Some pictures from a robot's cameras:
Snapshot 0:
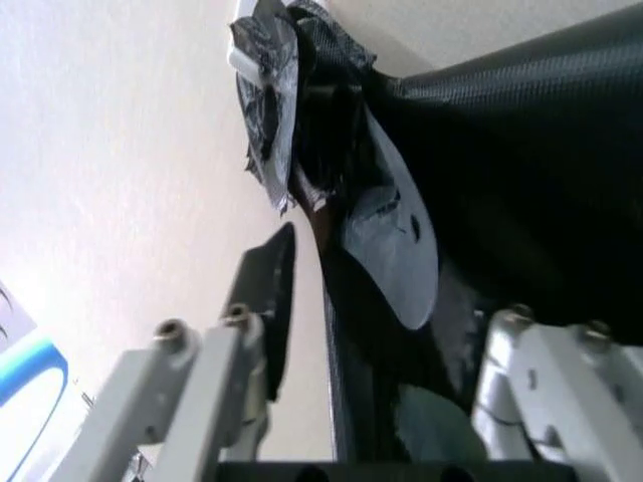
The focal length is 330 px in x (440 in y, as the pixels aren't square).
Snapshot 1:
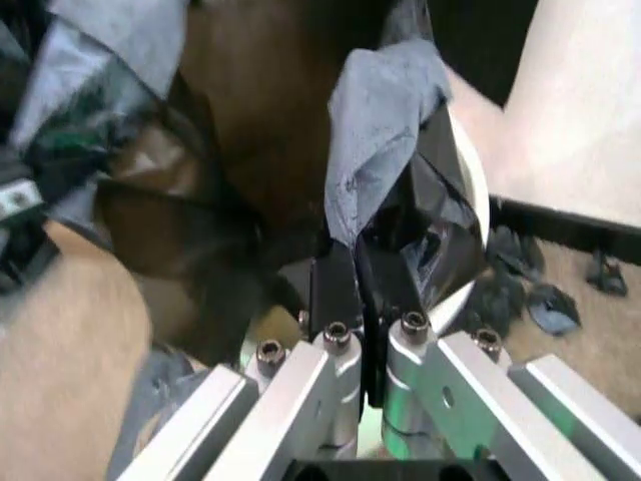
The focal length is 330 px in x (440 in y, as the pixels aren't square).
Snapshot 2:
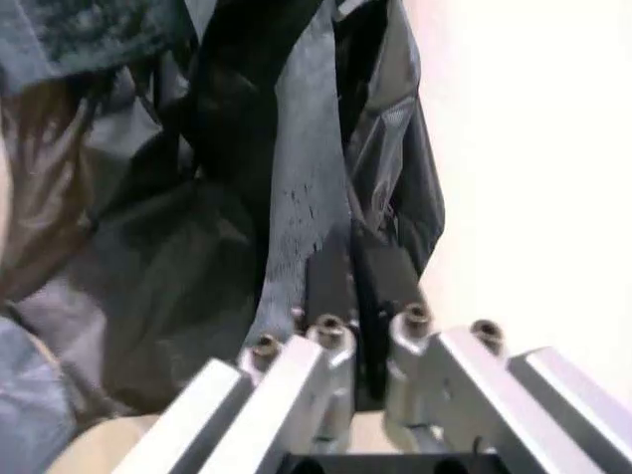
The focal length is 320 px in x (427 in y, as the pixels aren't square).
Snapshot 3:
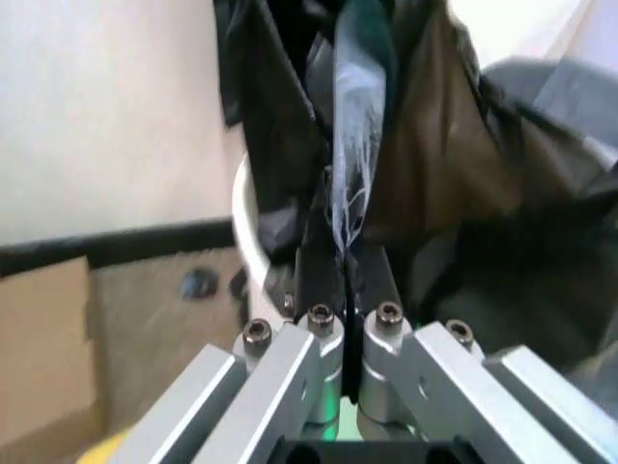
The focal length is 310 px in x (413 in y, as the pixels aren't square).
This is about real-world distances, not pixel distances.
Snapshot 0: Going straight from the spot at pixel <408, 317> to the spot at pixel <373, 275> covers 0.018 m.
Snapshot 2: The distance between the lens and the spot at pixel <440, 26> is 0.304 m.
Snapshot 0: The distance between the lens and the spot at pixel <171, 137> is 0.237 m.
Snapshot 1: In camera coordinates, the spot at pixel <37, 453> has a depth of 0.448 m.
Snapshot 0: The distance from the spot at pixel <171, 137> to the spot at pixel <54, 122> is 0.170 m.
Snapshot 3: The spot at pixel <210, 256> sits 0.558 m from the camera.
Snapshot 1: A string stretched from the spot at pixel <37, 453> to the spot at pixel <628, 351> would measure 0.816 m.
